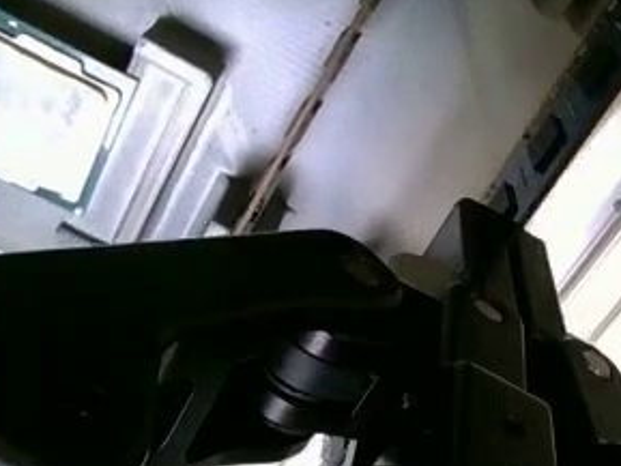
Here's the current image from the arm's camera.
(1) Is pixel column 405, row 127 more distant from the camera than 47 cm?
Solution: Nope
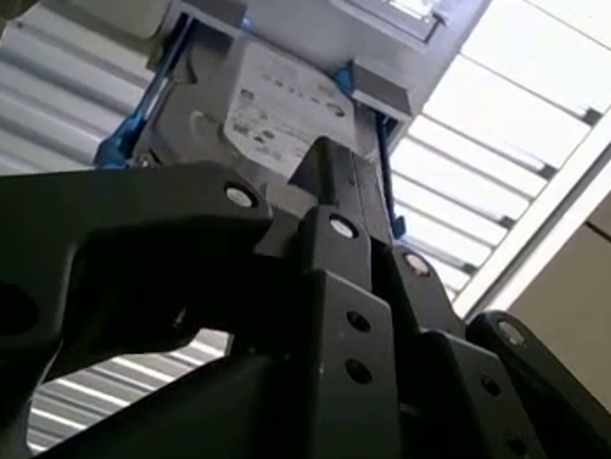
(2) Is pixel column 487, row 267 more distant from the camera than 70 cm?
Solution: Nope
